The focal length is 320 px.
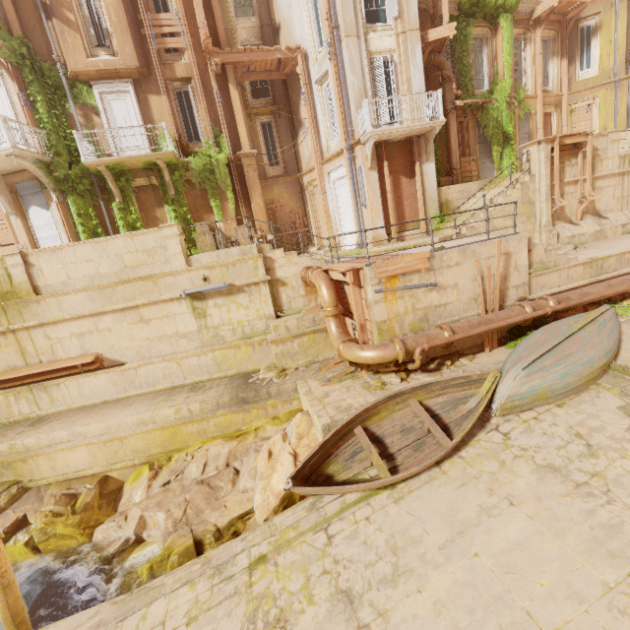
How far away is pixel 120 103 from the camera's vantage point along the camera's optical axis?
14344 mm

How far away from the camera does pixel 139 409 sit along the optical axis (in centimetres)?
1042

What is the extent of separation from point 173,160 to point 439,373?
14377 mm

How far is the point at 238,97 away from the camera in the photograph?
606 inches

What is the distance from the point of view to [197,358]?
38.0 feet

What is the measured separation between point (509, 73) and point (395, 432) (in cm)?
2068

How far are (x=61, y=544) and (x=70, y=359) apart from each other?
5.63m

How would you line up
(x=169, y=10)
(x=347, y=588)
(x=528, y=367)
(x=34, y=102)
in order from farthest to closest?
(x=169, y=10) > (x=34, y=102) > (x=528, y=367) > (x=347, y=588)

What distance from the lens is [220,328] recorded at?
11.6 metres

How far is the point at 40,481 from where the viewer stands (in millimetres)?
9844

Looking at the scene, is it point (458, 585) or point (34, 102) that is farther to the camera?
point (34, 102)

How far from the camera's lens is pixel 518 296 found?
10039mm

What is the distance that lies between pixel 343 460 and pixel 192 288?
7.43 m

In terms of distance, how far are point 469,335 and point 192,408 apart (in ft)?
28.3

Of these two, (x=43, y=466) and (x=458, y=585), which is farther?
(x=43, y=466)

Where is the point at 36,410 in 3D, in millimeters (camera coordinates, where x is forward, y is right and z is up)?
(11414, -10076, -3478)

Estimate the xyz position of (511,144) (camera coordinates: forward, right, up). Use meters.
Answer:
(18.22, 11.36, 9.88)

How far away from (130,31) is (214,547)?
19.8 meters

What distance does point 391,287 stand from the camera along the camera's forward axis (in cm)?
877

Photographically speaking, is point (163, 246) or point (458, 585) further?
point (163, 246)

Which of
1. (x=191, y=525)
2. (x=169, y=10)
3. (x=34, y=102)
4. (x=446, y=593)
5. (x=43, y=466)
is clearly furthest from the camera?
(x=169, y=10)

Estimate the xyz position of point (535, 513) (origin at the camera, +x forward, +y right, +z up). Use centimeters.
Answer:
(538, 376, -339)

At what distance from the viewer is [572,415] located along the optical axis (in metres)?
6.91
